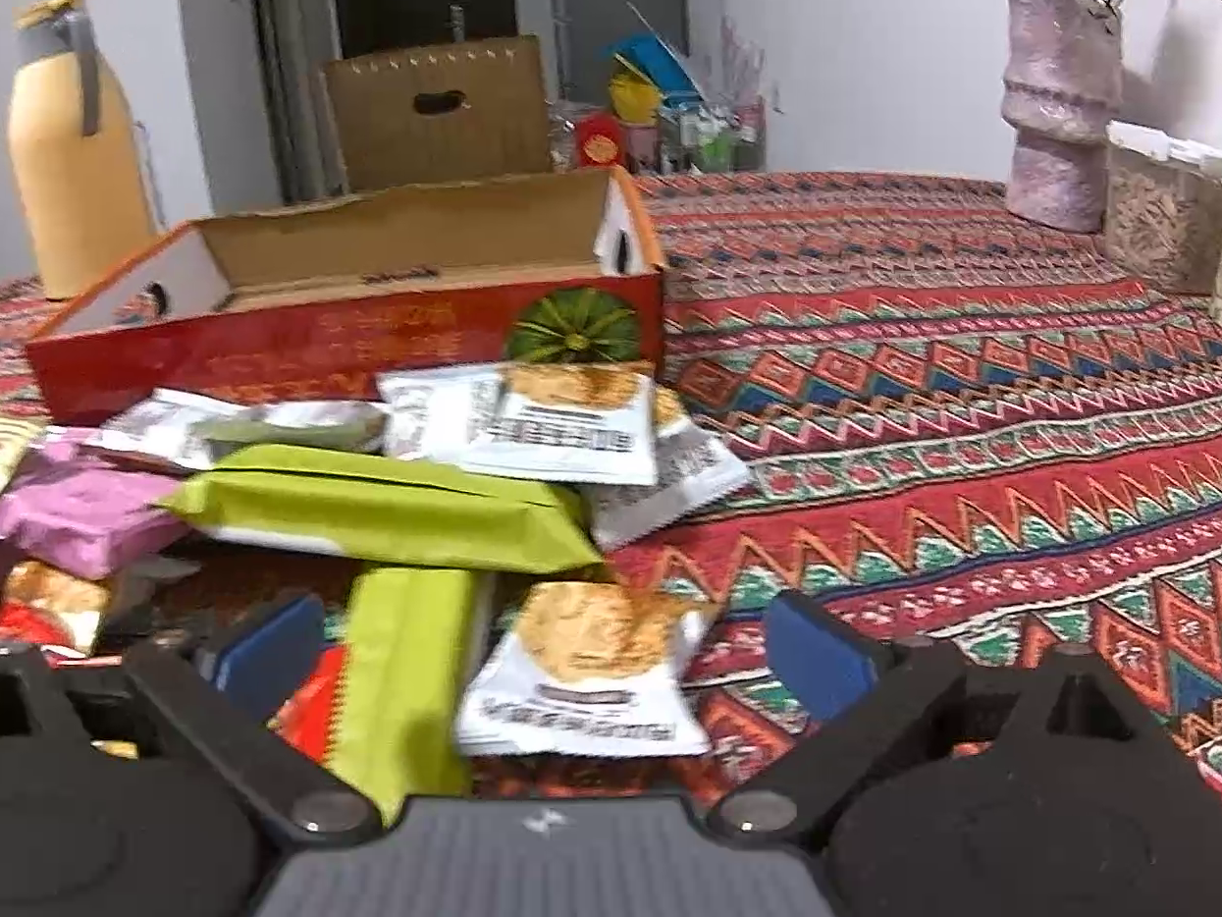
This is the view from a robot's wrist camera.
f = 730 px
Distance of the green snack packet @ 281,498 from the lens, in mm? No need to be exact.

215 millimeters

In this image, is the green snack packet @ 281,498 narrower than 20 millimeters? (yes/no)

no

Estimate the distance that separates the red cardboard box @ 460,258 and the green snack packet @ 281,498. Answer in mm. No need to be exact.

334 millimeters

